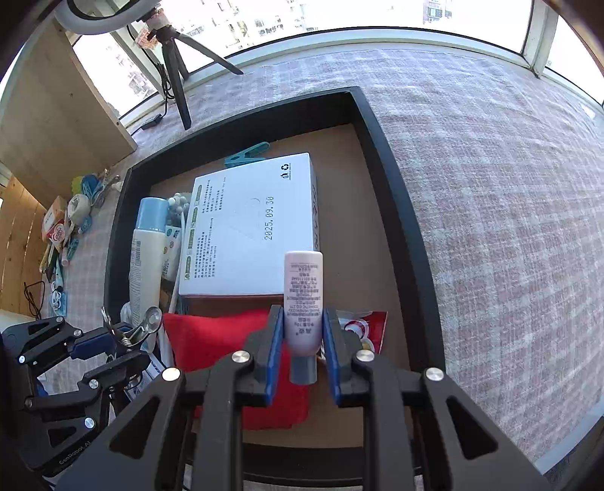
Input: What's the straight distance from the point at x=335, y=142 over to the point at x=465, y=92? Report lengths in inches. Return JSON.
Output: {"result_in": 9.3}
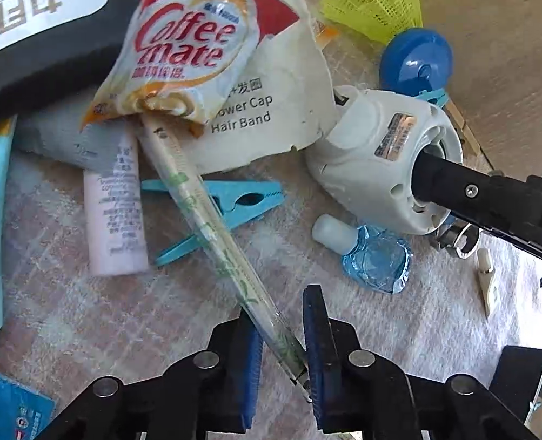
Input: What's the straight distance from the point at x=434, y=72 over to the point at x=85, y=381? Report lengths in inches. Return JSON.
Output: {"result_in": 8.5}
